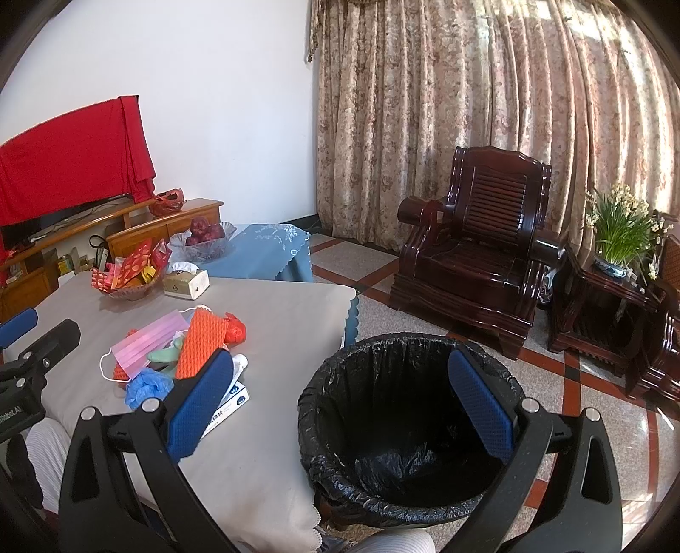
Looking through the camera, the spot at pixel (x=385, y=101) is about 179 cm away.
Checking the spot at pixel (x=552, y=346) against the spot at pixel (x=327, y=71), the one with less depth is the spot at pixel (x=552, y=346).
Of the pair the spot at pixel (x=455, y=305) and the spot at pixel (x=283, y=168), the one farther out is the spot at pixel (x=283, y=168).
